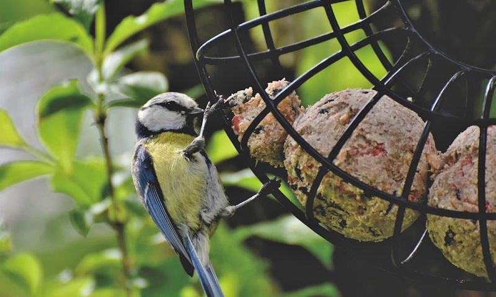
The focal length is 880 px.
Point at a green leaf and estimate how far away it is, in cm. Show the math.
Position in the image: (292, 236)
Edge pixels: (240, 227), (333, 250)
Span in pixels = √((333 - 240)² + (250 - 227)²) = 96 px
True span ≈ 5.2 cm
Distance = focal length × true span / span in pixels = 880 × 5.2 / 96 = 47.7 cm
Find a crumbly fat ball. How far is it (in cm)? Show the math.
Position in the image: (360, 160)
Edge pixels: (345, 90), (374, 240)
Span in pixels = √((374 - 345)² + (240 - 90)²) = 153 px
True span ≈ 6.4 cm
Distance = focal length × true span / span in pixels = 880 × 6.4 / 153 = 36.8 cm
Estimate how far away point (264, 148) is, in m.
0.397
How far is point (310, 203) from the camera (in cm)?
37.1
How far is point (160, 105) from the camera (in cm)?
47.2
